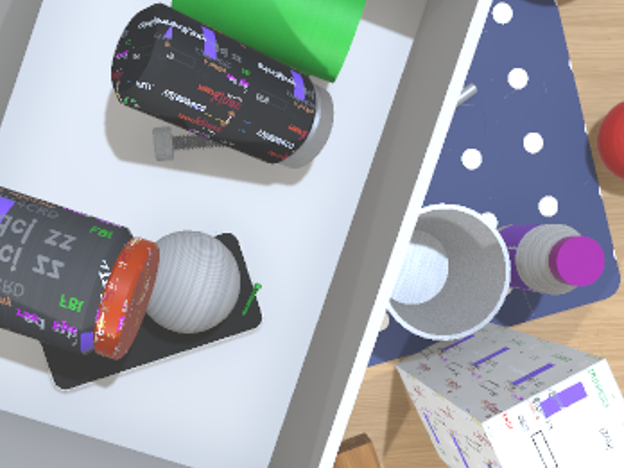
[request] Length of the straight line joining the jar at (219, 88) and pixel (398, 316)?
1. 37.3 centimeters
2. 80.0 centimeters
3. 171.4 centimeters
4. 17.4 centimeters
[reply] 4
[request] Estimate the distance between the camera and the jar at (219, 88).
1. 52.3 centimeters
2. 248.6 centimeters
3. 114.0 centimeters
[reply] 1
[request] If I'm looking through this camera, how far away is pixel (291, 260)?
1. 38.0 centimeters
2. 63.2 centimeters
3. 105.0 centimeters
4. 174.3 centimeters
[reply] 2
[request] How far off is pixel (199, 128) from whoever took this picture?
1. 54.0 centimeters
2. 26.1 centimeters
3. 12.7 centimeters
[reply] 1
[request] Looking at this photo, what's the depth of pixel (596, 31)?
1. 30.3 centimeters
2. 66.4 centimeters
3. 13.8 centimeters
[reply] 2
